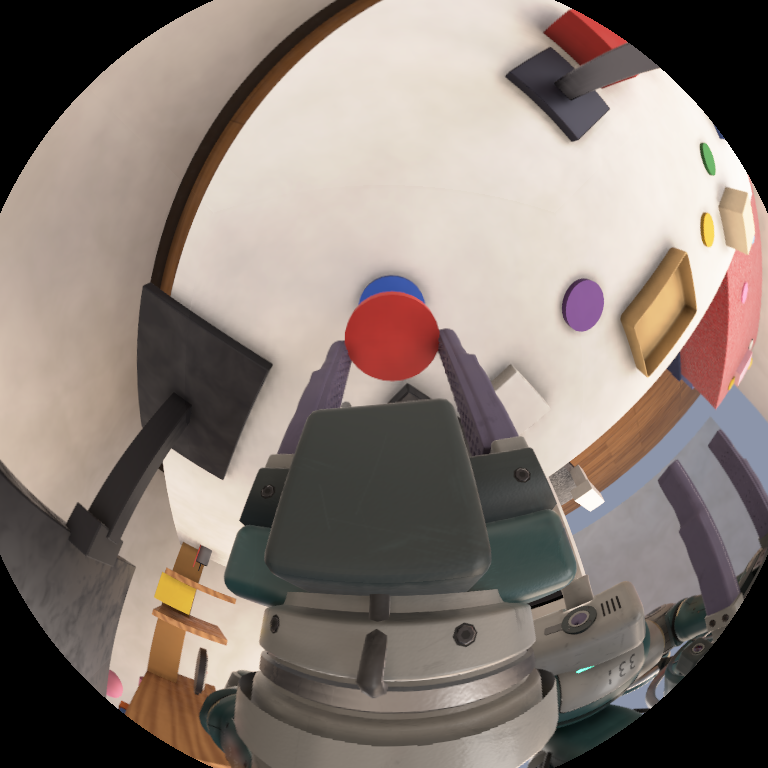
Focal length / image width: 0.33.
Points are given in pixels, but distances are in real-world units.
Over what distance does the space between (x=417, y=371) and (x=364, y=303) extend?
0.057m

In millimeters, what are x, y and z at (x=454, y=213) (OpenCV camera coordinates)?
(59, -143, 174)

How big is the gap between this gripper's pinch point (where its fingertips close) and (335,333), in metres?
0.094

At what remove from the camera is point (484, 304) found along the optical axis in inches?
8.65

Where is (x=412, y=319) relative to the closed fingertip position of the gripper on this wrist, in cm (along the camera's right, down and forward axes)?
(1.1, -1.3, -1.9)

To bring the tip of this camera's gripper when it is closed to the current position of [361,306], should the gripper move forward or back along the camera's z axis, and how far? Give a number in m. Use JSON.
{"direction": "back", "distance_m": 0.023}

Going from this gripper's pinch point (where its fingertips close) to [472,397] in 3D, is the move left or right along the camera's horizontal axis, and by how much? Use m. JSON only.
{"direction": "right", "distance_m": 0.030}

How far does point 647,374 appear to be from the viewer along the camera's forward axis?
226mm

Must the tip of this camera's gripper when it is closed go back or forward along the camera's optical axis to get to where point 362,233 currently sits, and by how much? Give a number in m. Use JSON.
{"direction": "forward", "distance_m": 0.020}

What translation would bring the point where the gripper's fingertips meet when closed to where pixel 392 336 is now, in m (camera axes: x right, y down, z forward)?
(-0.001, -0.004, -0.012)

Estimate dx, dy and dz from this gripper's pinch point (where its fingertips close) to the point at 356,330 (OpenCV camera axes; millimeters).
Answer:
(-23, -7, -14)

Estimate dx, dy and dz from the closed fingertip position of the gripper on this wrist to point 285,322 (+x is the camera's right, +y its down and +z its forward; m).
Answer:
(-0.104, -0.035, 0.067)

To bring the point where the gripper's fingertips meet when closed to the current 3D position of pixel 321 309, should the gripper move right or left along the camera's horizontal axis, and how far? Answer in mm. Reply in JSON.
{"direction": "left", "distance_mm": 65}

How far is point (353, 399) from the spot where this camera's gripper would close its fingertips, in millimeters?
133

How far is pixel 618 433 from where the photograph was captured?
1443 millimetres

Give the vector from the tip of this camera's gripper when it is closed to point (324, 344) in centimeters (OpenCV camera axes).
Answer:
(-6.6, -1.4, 8.1)

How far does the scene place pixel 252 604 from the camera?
4.738ft

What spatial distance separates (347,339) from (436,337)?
2.19 inches

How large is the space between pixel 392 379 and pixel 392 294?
0.192 feet

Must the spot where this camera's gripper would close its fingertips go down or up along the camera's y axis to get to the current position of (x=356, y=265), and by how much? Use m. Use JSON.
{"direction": "up", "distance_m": 0.077}
